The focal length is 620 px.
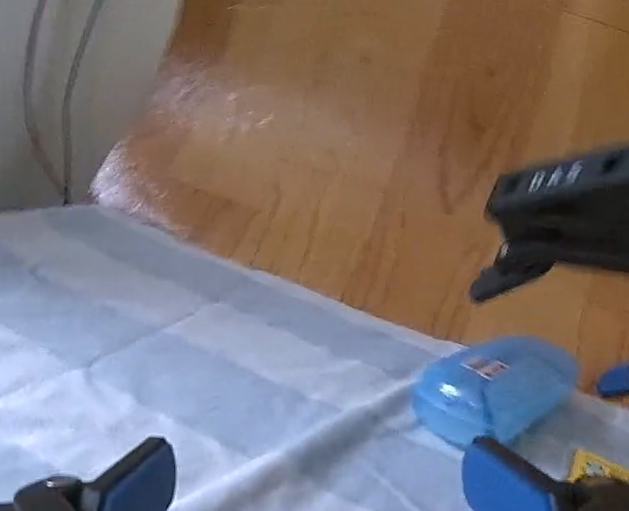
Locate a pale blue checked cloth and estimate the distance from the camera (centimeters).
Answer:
[22,332], 26.2 centimeters

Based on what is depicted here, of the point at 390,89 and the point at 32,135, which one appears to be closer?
the point at 390,89

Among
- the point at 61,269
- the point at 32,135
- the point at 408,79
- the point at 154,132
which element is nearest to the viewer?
the point at 61,269

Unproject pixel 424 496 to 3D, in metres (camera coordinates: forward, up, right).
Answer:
(0.229, -0.095, 0.043)

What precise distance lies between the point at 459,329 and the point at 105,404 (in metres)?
0.27

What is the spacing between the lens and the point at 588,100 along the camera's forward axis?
1.373 feet

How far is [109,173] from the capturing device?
1.663 feet

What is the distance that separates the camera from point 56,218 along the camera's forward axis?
1.360 feet

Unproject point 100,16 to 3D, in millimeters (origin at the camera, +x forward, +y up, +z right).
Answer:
(546, 235, -207)

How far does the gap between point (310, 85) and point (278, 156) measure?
0.06 metres

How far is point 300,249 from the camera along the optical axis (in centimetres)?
46.2

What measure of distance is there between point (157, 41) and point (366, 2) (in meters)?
0.20

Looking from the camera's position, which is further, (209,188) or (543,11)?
(209,188)

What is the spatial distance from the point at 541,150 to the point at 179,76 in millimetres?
311

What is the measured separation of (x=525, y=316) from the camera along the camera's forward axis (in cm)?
43.6

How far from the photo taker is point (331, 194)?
47.9 cm

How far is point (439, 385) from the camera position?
27.5 cm

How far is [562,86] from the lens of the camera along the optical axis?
42.4 cm
